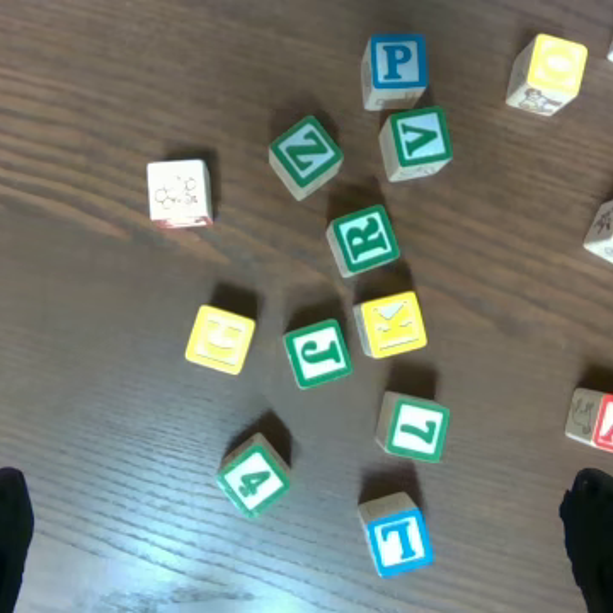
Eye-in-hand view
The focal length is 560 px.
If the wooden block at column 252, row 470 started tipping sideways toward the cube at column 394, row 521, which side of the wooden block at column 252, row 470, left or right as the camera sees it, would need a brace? right
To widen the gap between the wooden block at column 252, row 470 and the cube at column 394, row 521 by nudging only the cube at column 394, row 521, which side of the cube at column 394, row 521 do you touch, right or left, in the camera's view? left
